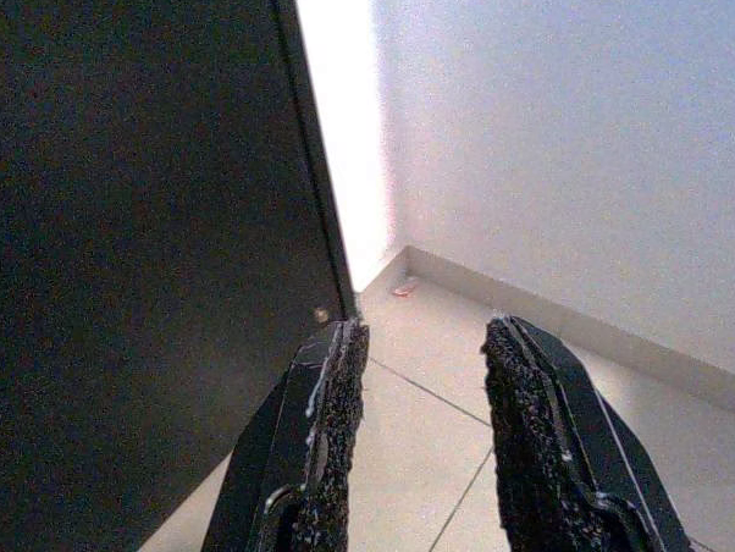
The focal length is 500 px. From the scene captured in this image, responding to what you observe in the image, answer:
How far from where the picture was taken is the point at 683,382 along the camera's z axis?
2.948ft

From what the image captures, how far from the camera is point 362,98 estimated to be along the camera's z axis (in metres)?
0.859

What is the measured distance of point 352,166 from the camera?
0.904 metres

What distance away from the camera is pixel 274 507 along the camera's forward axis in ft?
0.207

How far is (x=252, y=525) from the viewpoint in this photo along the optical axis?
0.202 ft

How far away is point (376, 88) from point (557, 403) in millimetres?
874

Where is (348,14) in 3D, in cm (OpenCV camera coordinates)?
(-3.0, -40.0, 77.1)

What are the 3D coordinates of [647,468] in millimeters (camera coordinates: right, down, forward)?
(37, 26, 67)

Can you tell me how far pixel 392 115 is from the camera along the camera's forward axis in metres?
0.927

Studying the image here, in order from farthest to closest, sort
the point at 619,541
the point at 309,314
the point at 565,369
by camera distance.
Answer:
the point at 309,314, the point at 565,369, the point at 619,541

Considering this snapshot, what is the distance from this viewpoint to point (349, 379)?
0.096 m

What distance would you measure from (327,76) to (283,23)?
0.471 feet

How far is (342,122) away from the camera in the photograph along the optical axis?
84.8 cm

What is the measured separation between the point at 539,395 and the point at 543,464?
0.041ft

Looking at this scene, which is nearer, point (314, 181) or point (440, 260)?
point (314, 181)

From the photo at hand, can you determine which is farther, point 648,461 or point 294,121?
point 294,121

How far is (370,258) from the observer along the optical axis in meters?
1.058

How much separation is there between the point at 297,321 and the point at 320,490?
0.866m

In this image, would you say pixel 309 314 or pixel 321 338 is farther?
pixel 309 314

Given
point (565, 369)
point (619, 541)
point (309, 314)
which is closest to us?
point (619, 541)

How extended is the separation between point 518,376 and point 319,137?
750mm

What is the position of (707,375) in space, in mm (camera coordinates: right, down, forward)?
(581, 170, 860)
